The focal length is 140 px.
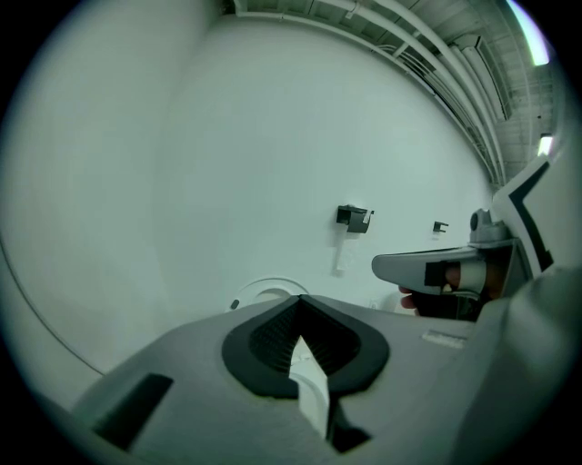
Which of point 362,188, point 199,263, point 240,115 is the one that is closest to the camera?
point 240,115

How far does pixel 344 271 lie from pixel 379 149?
83.4cm

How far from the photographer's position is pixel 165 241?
1.990 feet

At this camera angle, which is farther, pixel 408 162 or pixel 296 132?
pixel 408 162

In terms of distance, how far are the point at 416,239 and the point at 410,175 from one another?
0.54 meters

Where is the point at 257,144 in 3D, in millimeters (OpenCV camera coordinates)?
(-183, -436, 611)

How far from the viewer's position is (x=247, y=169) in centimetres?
62.8

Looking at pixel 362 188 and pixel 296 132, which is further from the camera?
pixel 362 188

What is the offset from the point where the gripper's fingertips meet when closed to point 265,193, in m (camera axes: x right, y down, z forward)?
(-0.155, -0.243, 0.560)

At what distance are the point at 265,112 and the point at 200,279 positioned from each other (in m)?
0.99

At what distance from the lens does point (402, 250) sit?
3.037ft

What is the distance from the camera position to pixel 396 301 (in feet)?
3.43

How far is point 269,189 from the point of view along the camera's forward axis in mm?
669

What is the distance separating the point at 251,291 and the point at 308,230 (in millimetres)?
440

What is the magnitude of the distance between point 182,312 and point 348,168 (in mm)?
1411

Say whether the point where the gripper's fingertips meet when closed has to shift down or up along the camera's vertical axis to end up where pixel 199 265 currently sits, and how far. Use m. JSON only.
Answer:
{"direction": "down", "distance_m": 0.140}

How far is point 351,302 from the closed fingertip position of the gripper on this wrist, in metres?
1.03

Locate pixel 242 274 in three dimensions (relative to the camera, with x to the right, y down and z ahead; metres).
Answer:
(-0.294, 0.246, 0.730)

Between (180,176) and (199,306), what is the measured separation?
2.569 feet

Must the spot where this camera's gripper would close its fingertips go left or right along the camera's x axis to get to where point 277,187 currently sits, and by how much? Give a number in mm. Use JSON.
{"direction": "left", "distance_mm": 92}

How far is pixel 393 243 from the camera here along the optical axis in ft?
2.92

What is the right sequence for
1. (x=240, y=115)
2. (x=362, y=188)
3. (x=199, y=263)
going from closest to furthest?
(x=240, y=115) → (x=199, y=263) → (x=362, y=188)

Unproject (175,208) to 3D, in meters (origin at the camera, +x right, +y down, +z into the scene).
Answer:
(-0.631, -0.122, 0.589)

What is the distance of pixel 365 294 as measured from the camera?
92.8 centimetres

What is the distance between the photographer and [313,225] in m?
0.75

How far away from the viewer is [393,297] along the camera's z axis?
3.335 ft

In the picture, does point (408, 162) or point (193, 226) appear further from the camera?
point (408, 162)
